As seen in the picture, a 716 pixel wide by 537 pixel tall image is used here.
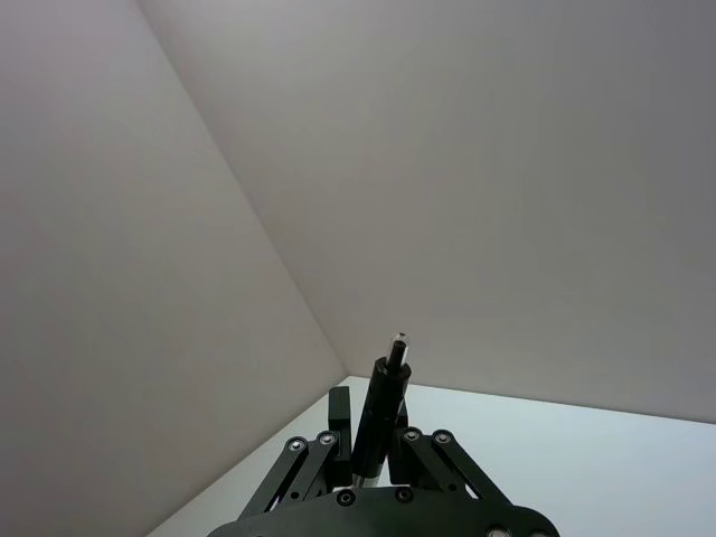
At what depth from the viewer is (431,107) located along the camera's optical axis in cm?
41.0

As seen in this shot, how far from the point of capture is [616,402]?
0.429m

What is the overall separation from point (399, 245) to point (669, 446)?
32.9cm

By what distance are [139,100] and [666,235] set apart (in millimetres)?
706

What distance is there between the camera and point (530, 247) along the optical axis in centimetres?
41.2

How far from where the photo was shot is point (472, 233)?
17.89 inches

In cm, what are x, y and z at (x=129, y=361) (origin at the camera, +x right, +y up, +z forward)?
(-34.2, -14.1, 66.5)

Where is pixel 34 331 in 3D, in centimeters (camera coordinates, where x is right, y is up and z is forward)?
(-44.5, -8.7, 60.6)

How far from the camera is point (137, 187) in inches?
26.51

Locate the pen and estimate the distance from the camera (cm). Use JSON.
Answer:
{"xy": [383, 392], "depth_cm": 14.3}

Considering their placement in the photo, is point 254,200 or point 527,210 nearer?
point 527,210

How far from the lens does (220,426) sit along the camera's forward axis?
731 mm

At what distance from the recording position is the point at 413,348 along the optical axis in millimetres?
650

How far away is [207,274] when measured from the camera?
2.376ft

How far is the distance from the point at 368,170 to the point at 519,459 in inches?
13.90

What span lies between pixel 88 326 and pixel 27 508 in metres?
0.257

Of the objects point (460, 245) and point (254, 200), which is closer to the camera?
point (460, 245)

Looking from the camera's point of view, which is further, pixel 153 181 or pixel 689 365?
pixel 153 181
